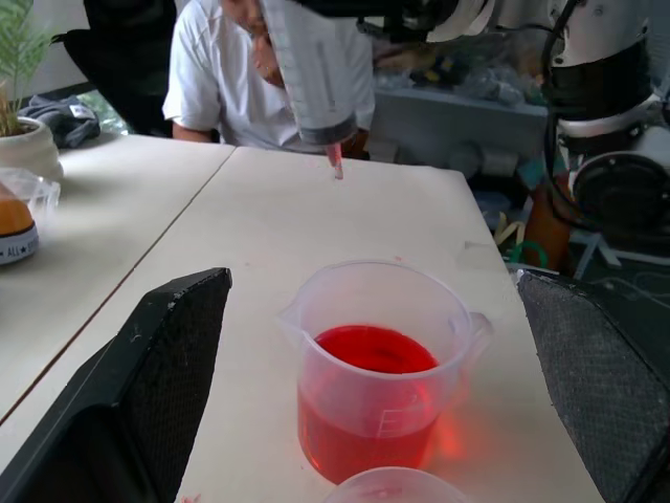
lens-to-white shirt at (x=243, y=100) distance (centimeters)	89
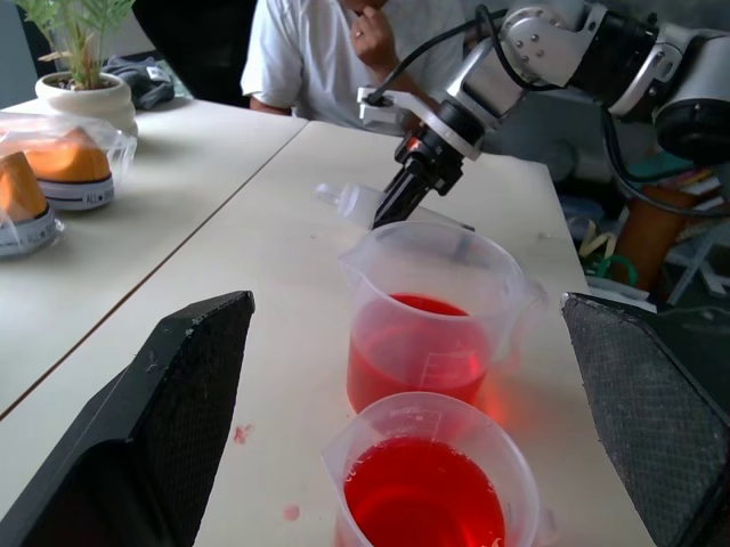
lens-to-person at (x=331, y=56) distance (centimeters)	89
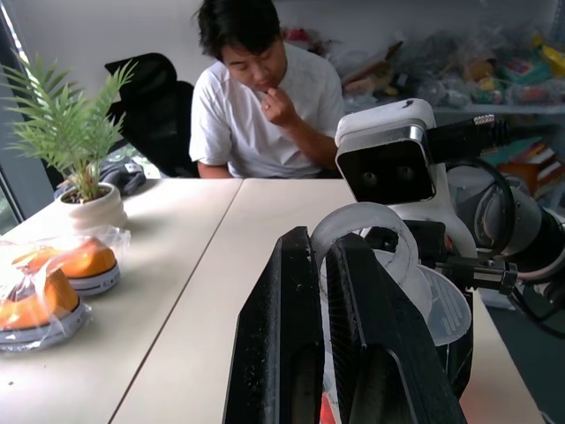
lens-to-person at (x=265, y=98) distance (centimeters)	88
